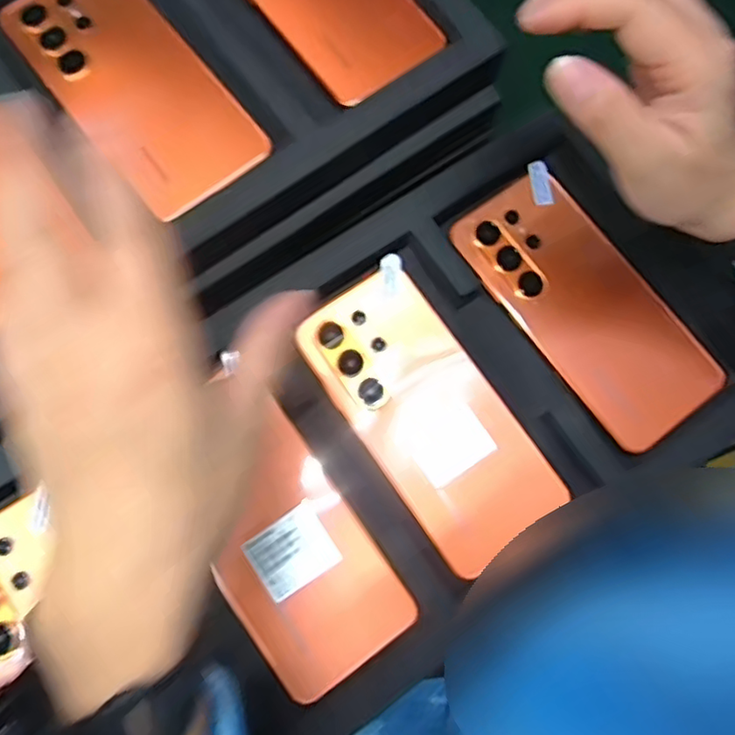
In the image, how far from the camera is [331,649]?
313mm

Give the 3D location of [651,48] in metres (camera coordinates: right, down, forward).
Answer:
(0.105, -0.118, 0.226)

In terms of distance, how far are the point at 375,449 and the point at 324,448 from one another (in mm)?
28

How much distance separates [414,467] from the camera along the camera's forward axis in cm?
33.4

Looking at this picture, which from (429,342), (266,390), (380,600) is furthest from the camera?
(429,342)

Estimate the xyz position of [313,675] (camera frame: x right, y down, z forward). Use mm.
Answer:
(-27, 156, 309)

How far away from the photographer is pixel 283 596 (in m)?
0.318

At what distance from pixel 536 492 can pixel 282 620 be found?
15.2 cm

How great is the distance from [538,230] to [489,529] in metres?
0.181

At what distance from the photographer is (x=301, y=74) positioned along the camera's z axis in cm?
35.1

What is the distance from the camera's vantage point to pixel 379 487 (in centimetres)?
33.0

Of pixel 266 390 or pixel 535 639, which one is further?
pixel 535 639

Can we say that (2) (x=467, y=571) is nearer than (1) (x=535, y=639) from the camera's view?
No

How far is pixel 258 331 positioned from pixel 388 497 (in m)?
0.149

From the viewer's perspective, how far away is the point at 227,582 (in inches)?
12.56

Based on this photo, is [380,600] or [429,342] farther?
[429,342]

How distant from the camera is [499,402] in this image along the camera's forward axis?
34.4 centimetres

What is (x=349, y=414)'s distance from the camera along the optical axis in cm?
33.9

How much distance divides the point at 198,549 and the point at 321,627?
149 millimetres

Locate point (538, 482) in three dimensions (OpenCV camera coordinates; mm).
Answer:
(94, 63, 334)

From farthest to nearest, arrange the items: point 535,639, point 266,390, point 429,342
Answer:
point 429,342
point 535,639
point 266,390

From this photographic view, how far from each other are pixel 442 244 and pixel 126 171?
0.591 feet

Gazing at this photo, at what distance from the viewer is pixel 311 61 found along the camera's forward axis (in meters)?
0.354
